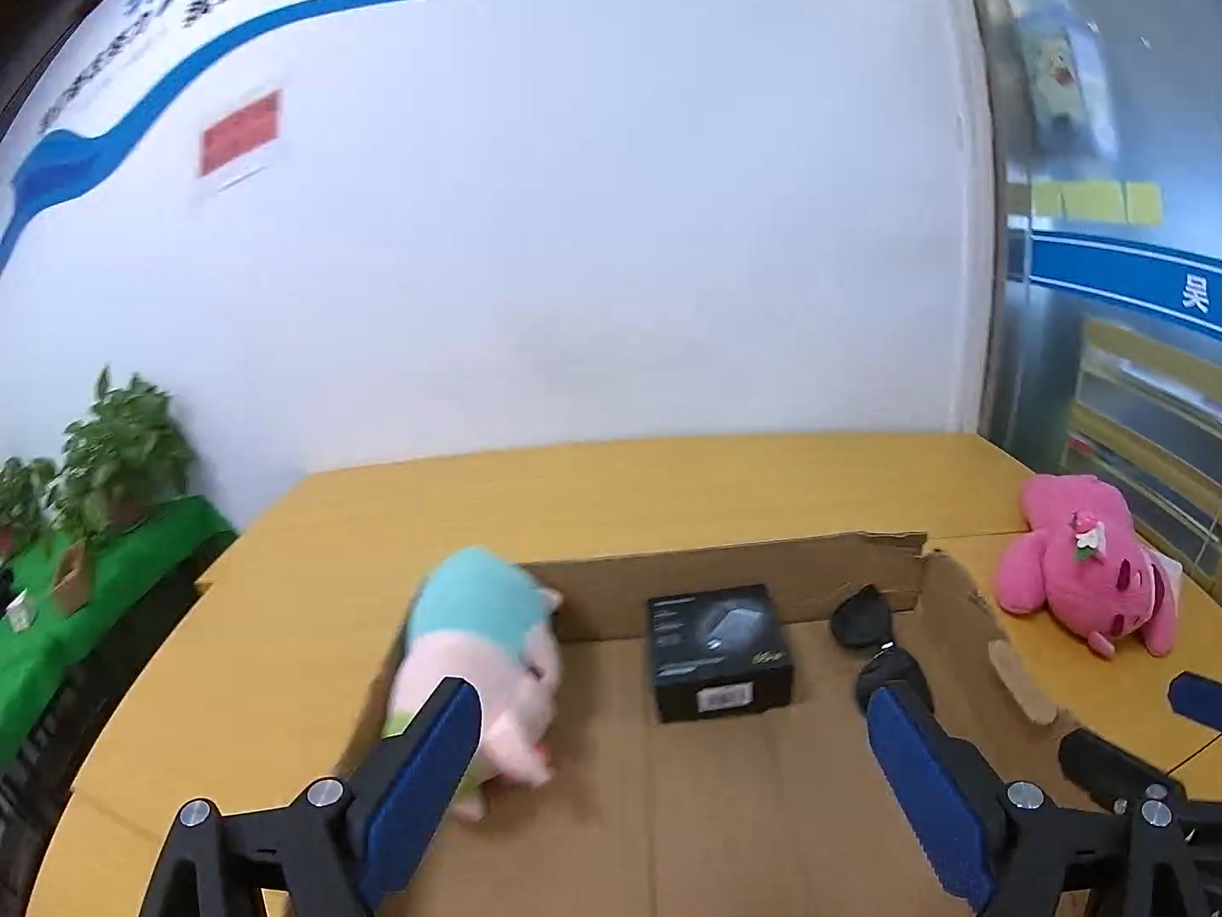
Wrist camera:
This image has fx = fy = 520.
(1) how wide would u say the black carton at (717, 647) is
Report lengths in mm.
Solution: That'd be about 97 mm.
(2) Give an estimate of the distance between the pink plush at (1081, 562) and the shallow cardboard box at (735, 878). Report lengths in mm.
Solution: ~405 mm
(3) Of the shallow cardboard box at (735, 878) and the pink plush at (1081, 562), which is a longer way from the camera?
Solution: The pink plush is further away.
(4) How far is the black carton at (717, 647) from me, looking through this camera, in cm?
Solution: 36.6 cm, roughly.
